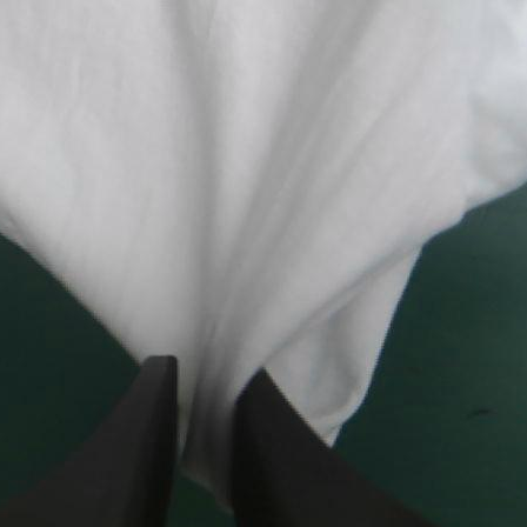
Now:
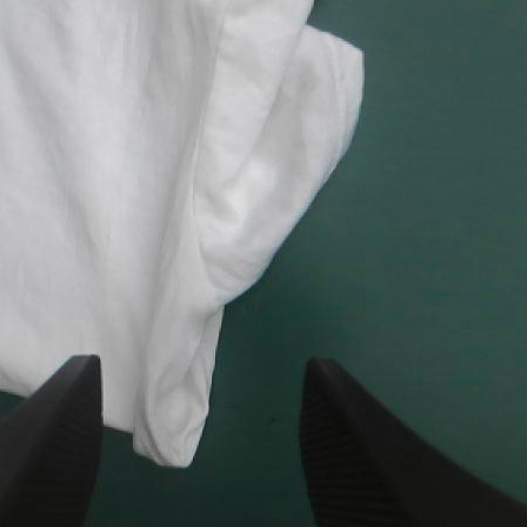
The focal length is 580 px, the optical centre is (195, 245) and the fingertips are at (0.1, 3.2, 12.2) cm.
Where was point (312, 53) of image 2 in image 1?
out of view
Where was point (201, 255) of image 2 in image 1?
[472, 105]
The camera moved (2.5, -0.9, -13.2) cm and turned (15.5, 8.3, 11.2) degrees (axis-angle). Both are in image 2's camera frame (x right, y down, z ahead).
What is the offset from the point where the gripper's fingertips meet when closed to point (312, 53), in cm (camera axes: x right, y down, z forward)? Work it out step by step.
In image 1: out of view, so can't triangulate
Estimated depth ≈ 26.4 cm
Right of the camera = (x - centre x) * depth / focal length = (312 - 195) * 26.4 / 580 = 5.3 cm
Down from the camera = (y - centre y) * depth / focal length = (53 - 245) * 26.4 / 580 = -8.7 cm
Offset = (right, down, depth) - fingertips = (5.3, -8.7, 26.4) - (0.1, 3.2, 12.2) = (5.2, -11.9, 14.2) cm
Would closing now pinch that exact spot? no
